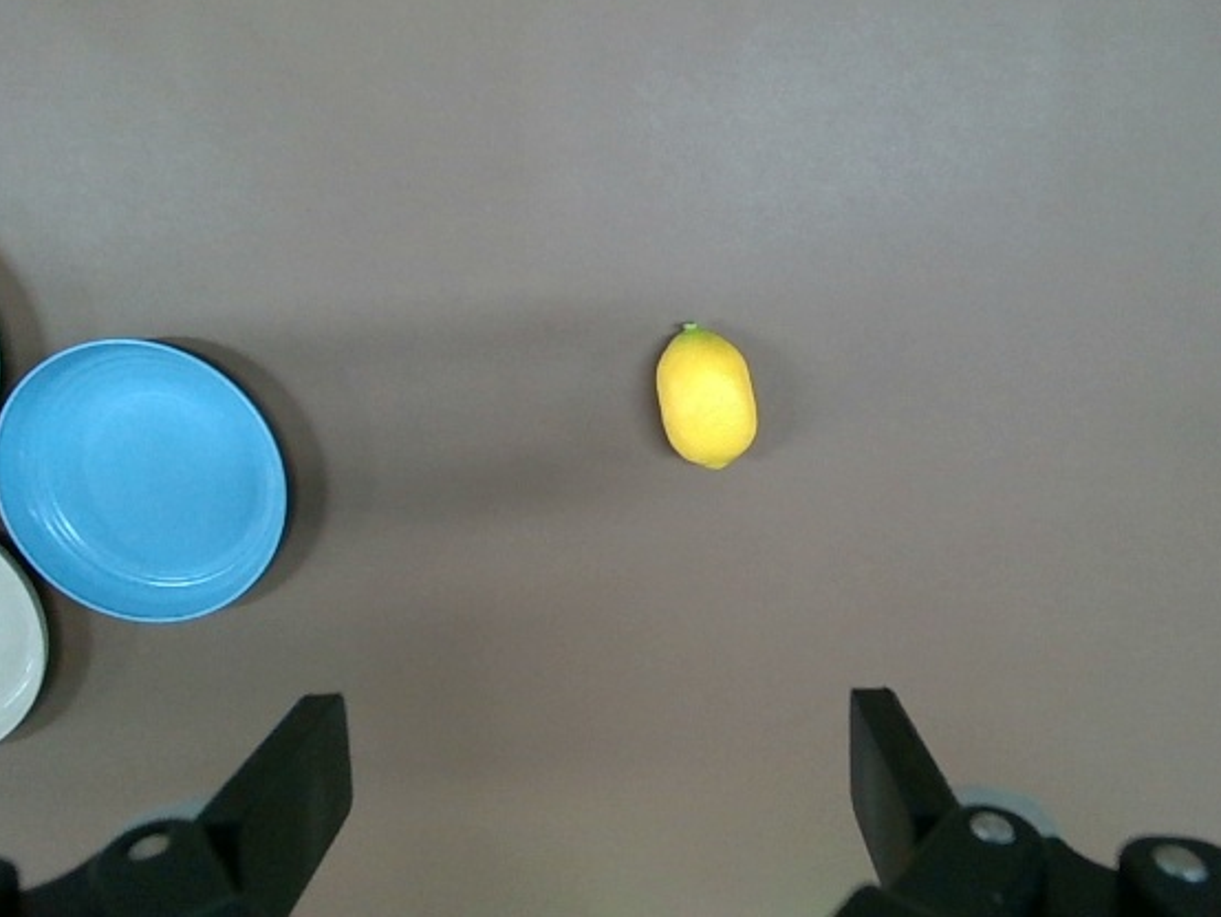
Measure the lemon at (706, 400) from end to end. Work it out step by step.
Real size ~ 9.3 cm
Edges: (693, 322), (718, 468)
Apparent size = sqrt((718 - 693)**2 + (468 - 322)**2) = 148 px
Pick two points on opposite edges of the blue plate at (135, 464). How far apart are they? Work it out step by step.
Real size ~ 19.9 cm
Edges: (139, 340), (139, 620)
Apparent size = 620 - 340 = 280 px
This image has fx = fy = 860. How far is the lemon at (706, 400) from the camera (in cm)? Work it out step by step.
Depth = focal length * real size / apparent size = 860 * 9.3 / 148 = 54.0 cm
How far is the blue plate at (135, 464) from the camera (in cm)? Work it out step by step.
Depth = focal length * real size / apparent size = 860 * 19.9 / 280 = 61.1 cm
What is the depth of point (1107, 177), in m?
0.534
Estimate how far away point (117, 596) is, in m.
0.597
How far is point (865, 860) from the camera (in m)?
0.645
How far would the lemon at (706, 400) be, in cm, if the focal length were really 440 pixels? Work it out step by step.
Depth = focal length * real size / apparent size = 440 * 9.3 / 148 = 27.6 cm
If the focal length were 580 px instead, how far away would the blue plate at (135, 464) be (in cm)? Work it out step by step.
Depth = focal length * real size / apparent size = 580 * 19.9 / 280 = 41.2 cm
